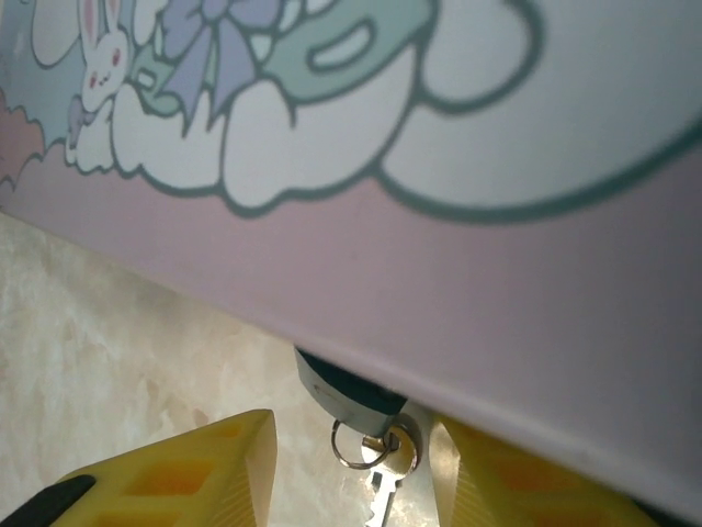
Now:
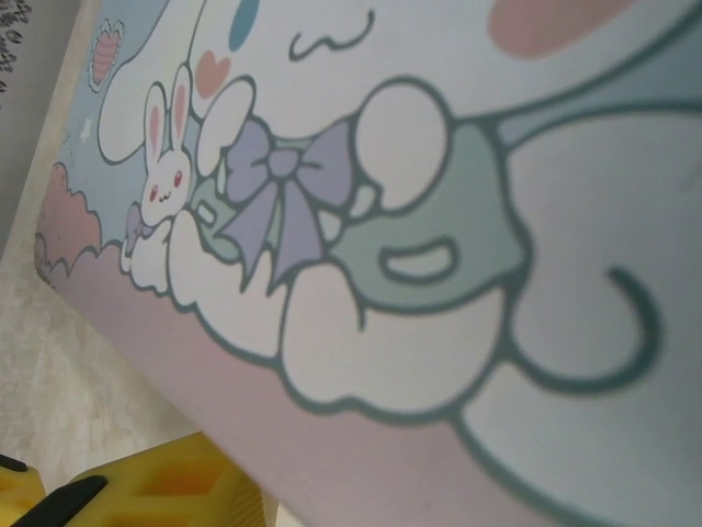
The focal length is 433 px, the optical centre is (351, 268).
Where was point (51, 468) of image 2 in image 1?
[27, 391]
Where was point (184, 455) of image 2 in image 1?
on the gripper
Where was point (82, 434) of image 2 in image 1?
[56, 356]
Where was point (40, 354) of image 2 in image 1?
[5, 286]
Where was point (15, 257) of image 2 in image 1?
out of view
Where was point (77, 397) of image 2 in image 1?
[47, 323]
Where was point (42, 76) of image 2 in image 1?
out of view
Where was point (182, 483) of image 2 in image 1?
on the gripper
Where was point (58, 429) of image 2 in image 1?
[31, 355]
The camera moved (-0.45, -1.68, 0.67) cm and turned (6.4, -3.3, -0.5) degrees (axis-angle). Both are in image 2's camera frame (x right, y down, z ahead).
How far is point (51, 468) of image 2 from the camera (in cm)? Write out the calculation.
Match in image 1: (27, 391)
Lens distortion: small
Without the rotation = (27, 391) rotated by (-6.4, 3.3, 0.5) degrees = (52, 436)
Parallax in y = 436 - 468 = -32 px
Pixels from centre = 436 - 268 = 168 px
Depth = (focal length × move down - pixels from centre × move ahead) / parallax = (433 × (-1.68) - 168 × 0.67) / (-32) = (-727.44 - 112.56) / (-32) = -840 / (-32) = 26.2 cm
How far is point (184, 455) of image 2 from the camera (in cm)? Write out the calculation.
Match in image 1: it moves with the camera, so can't triangulate
Estimated depth ≈ 7.2 cm
